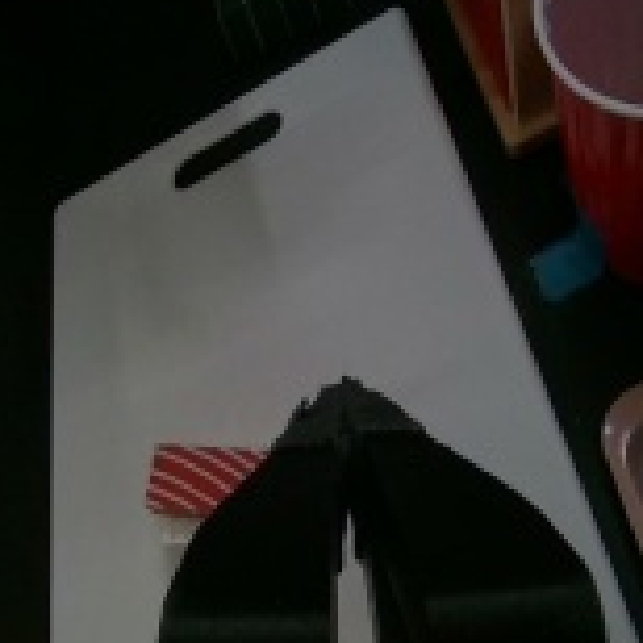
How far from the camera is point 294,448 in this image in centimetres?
10.9

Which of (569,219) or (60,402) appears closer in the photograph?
(569,219)

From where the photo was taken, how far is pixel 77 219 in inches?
20.24

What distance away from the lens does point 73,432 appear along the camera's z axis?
0.42m

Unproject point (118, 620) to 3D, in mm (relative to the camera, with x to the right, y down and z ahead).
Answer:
(-111, 123, 354)

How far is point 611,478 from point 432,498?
0.24 meters

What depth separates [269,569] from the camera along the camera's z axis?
0.261ft

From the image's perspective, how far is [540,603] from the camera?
7.4 centimetres

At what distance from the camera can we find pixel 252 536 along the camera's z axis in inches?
3.37

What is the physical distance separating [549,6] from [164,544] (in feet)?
0.87

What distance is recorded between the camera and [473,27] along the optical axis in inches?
16.21

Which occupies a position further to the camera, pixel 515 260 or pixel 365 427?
pixel 515 260

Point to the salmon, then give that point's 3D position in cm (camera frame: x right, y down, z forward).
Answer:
[202,473], at (-6.4, 6.1, 34.8)

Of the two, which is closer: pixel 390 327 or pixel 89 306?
pixel 390 327

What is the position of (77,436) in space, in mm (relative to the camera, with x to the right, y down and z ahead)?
(-158, 56, 420)

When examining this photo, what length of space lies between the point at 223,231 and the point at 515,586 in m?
0.39

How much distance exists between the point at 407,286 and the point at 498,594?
1.016 ft

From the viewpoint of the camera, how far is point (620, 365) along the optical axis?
323 mm
